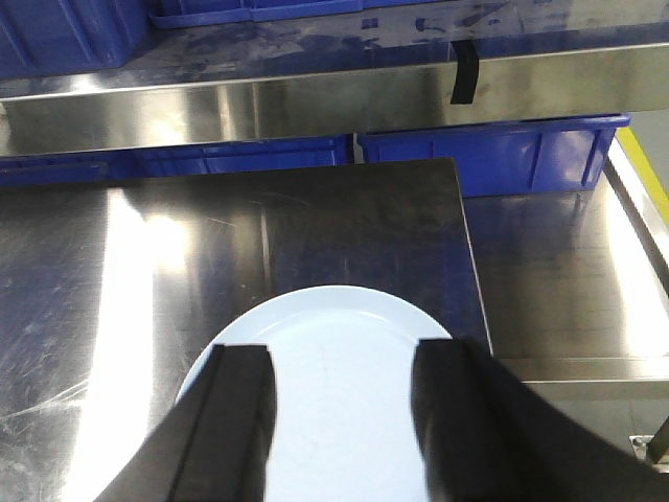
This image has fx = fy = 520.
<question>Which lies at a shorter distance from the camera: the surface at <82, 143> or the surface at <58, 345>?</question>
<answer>The surface at <58, 345>.</answer>
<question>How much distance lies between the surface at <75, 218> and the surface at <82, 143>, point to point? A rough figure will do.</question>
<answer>~0.07 m.</answer>
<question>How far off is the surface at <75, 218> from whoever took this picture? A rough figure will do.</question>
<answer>~0.49 m.</answer>
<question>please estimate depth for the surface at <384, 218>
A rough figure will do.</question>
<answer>~0.44 m.</answer>
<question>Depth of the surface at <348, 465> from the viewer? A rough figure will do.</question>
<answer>~0.30 m.</answer>
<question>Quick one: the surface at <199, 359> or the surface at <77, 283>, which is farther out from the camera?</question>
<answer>The surface at <77, 283>.</answer>
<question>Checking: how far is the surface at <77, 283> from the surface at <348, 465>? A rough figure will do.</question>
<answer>~0.27 m.</answer>
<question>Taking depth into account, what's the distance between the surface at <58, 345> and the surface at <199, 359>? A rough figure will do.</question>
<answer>~0.13 m.</answer>
